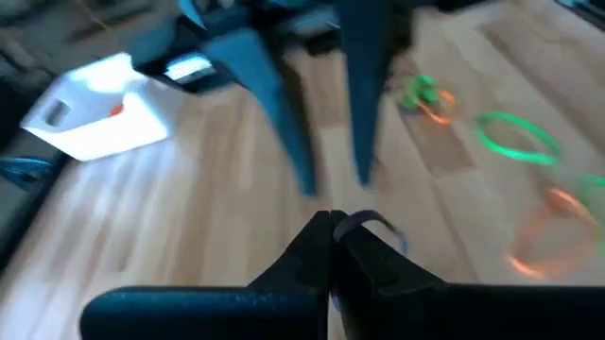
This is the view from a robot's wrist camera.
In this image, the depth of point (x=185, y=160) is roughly 40 centimeters.
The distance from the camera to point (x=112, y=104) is 54 centimeters.
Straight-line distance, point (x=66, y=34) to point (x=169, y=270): 544 centimeters.
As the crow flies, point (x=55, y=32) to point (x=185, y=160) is 540 centimeters.
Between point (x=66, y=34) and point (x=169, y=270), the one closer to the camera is point (x=169, y=270).
